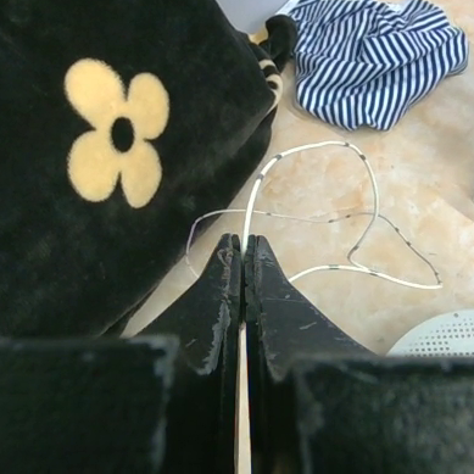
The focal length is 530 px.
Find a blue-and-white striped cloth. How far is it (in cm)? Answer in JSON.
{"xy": [378, 50], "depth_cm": 62.5}
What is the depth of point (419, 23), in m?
0.653
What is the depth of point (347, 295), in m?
0.498
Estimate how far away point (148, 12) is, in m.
0.393
